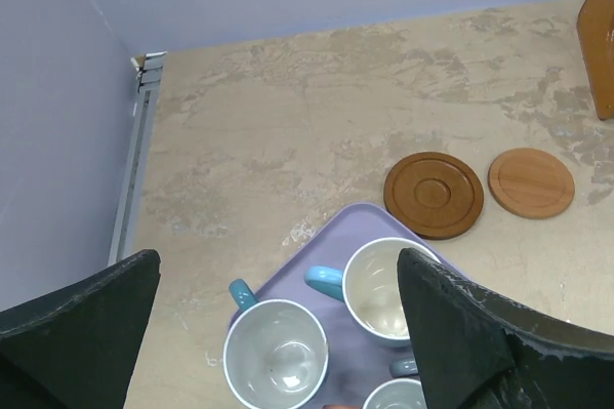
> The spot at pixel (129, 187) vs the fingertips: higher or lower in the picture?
higher
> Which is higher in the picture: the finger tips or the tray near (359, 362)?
the finger tips
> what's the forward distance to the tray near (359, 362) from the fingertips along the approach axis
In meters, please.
0.055 meters
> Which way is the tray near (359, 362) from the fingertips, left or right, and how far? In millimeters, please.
67 millimeters to the right
